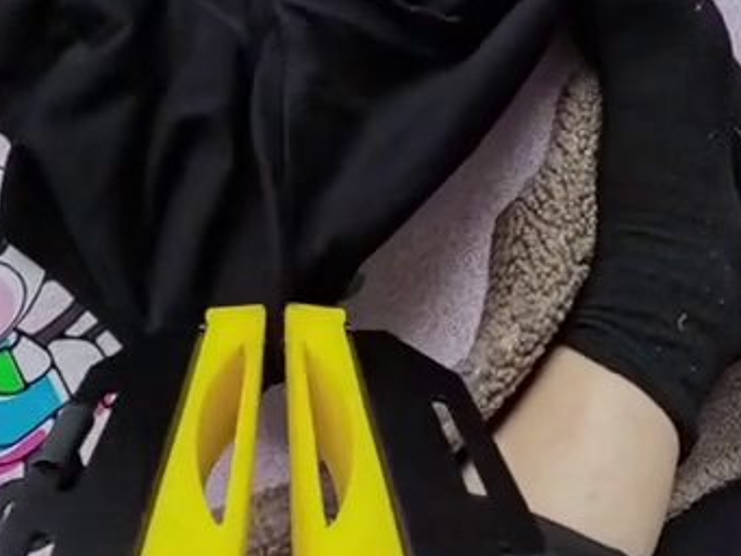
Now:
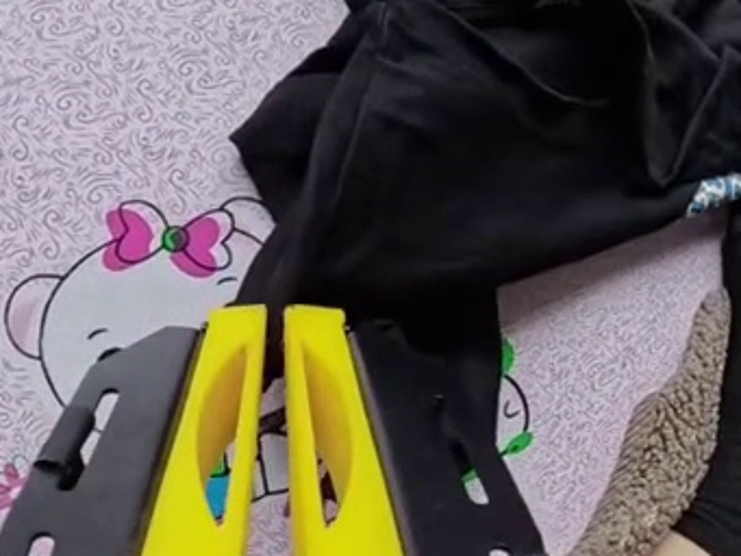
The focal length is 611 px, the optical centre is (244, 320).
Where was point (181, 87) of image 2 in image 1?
out of view
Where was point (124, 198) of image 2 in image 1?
out of view
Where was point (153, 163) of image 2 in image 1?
out of view
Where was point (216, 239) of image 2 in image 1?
out of view
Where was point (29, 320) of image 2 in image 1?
out of view
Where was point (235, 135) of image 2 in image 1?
out of view
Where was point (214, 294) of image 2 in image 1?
out of view
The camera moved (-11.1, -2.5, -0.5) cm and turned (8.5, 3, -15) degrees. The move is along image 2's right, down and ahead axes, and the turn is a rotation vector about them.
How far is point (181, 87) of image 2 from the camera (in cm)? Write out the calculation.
Match in image 1: out of view, so can't triangulate
Depth by eye ≈ 24.9 cm
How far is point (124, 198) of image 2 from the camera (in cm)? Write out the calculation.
Match in image 1: out of view, so can't triangulate
Depth by eye ≈ 24.1 cm
